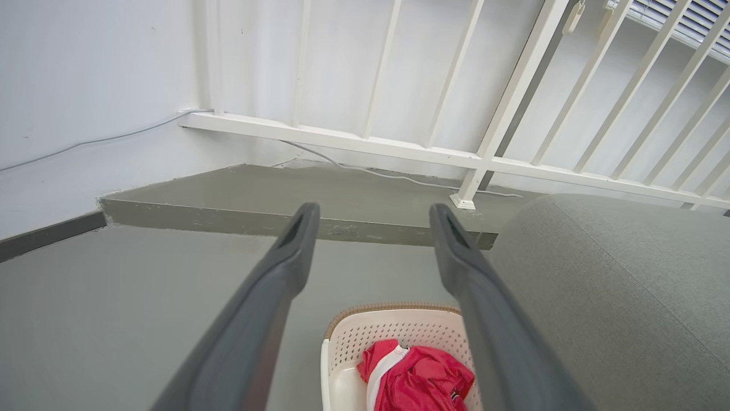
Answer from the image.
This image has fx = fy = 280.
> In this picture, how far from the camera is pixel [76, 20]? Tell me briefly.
Relative to the camera, pixel [76, 20] sits at a depth of 43.4 centimetres.
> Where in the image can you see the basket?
[393, 331]
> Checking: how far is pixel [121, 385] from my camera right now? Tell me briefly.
The depth of pixel [121, 385] is 40.4 centimetres.
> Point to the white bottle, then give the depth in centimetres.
This image doesn't seem to have a white bottle in it.
